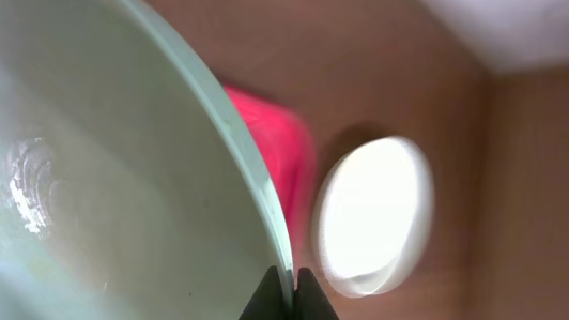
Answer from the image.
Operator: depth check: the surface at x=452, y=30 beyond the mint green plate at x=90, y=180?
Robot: yep
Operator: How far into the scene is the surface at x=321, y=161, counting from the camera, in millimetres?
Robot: 379 mm
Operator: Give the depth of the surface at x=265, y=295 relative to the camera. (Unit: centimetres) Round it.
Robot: 7 cm
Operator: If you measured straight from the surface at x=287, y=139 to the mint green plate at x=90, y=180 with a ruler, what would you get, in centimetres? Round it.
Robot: 25 cm
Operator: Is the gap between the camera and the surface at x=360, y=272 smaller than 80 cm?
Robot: yep
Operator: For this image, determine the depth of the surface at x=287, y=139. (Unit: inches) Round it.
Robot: 13 in
